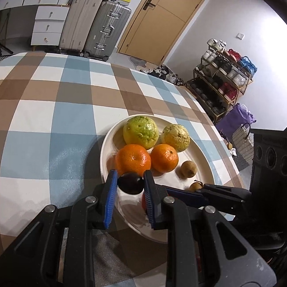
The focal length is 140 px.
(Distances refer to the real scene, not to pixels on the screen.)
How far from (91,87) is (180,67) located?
238.3cm

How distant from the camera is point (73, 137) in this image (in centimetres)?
16.2

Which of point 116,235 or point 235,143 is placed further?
point 235,143

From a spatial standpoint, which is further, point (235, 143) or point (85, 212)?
point (235, 143)

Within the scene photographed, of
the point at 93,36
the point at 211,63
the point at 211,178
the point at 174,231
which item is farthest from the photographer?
the point at 211,63

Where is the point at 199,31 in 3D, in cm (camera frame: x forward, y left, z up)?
(161.1, -105.2, 192.0)

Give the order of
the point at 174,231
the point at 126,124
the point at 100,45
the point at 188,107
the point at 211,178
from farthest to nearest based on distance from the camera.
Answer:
the point at 100,45, the point at 188,107, the point at 211,178, the point at 126,124, the point at 174,231

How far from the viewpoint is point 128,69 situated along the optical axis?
0.375m

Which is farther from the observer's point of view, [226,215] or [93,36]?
[93,36]

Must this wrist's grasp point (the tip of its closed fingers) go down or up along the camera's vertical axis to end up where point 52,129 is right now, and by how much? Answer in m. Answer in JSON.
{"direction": "up", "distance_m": 0.047}

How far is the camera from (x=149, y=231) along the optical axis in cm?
12.9

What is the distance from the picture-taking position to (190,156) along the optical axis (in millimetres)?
249

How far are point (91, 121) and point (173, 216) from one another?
172 millimetres

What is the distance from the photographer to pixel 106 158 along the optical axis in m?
0.151

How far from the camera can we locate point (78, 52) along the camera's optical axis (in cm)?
115.7

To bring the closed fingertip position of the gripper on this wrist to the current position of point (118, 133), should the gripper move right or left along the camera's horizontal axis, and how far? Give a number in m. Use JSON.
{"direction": "left", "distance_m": 0.021}

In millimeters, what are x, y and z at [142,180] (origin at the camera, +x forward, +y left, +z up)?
(120, 1, -33)

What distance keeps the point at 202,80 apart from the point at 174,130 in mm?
1821

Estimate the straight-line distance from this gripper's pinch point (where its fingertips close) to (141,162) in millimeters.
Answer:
20

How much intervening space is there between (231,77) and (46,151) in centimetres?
169.6

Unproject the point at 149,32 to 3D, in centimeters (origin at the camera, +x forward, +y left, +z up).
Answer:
(167.8, -13.9, 181.5)

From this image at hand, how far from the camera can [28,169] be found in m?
0.106

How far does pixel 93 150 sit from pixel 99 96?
0.122m

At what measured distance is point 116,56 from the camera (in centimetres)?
171.3

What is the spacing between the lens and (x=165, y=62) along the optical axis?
7.638 feet

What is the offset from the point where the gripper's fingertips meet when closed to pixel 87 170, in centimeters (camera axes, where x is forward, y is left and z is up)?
(1.7, 5.2, -0.2)

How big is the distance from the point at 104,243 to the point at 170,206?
0.299 ft
